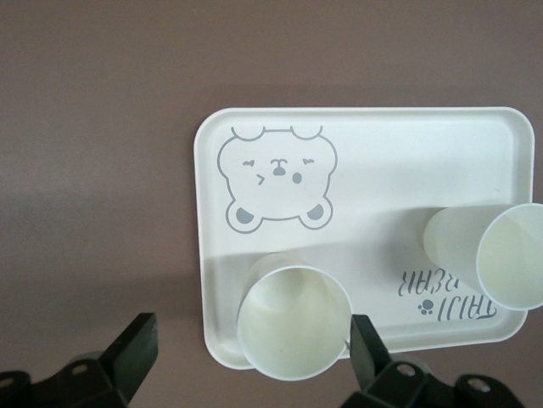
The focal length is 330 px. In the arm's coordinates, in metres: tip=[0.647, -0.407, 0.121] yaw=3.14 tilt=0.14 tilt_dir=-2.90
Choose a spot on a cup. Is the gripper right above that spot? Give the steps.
Cup: pixel (481, 238)
Spot straight below the gripper: (247, 293)
Error right in the picture: about 0.159 m
Error up in the picture: about 0.034 m
Picture right, in the arm's axes = (cos(yaw), sin(yaw)) = (cos(3.14), sin(3.14)) = (-1.000, 0.002)
Picture up, in the arm's axes = (-sin(yaw), cos(yaw)) = (-0.002, -1.000)
Move = error right * picture right + error up * picture up = 0.159 * (-1.000, 0.002) + 0.034 * (-0.002, -1.000) = (-0.159, -0.034) m
New position = tip + move = (0.647, -0.407) + (-0.159, -0.034) = (0.488, -0.441) m
Length of the move = sqrt((-0.159)^2 + (-0.034)^2) = 0.163 m
Lined up (within 0.02 m)? 0.163 >= 0.02, so no
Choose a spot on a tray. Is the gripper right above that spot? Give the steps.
Tray: pixel (338, 187)
Spot straight below the gripper: (247, 293)
Error right in the picture: about 0.085 m
Error up in the picture: about 0.072 m
Picture right, in the arm's axes = (cos(yaw), sin(yaw)) = (cos(3.14), sin(3.14)) = (-1.000, 0.002)
Picture up, in the arm's axes = (-sin(yaw), cos(yaw)) = (-0.002, -1.000)
Move = error right * picture right + error up * picture up = 0.085 * (-1.000, 0.002) + 0.072 * (-0.002, -1.000) = (-0.085, -0.072) m
New position = tip + move = (0.647, -0.407) + (-0.085, -0.072) = (0.562, -0.479) m
Length of the move = sqrt((-0.085)^2 + (-0.072)^2) = 0.111 m
Lined up (within 0.02 m)? 0.111 >= 0.02, so no
